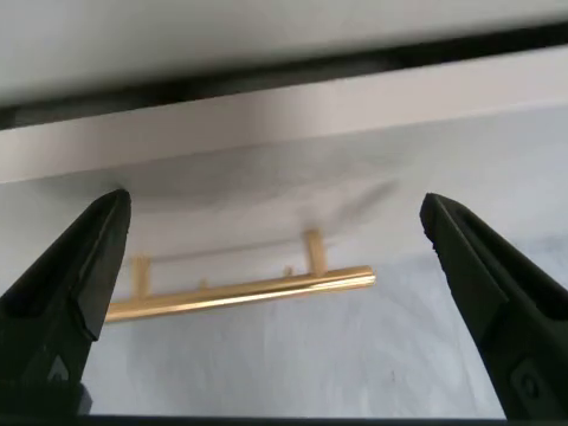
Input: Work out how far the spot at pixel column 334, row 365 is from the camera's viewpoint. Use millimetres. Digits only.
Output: 628
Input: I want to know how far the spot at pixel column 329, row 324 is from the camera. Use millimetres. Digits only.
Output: 646
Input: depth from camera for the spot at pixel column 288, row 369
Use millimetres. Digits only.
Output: 626
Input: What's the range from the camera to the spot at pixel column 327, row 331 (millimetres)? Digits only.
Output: 643
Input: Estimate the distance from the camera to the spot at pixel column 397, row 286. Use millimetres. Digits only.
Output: 664
